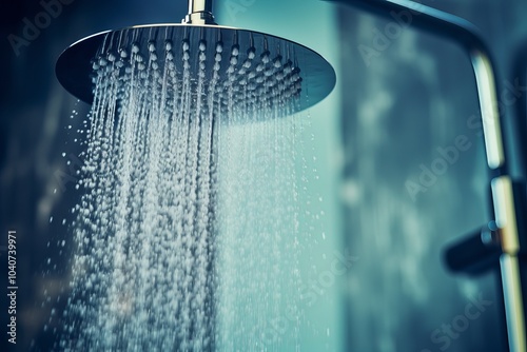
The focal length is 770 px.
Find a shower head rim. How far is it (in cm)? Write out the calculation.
Location: (86, 97)
Edge pixels: (57, 59), (331, 65)
Size in pixels = √((331 − 57)² + (65 − 59)²) = 274 px
True size ≈ 25.0 cm
Depth = focal length × true size / size in pixels = 770 × 25.0 / 274 = 70.3 cm
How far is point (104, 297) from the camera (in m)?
1.06
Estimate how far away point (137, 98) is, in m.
0.74
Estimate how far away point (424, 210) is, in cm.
94.5
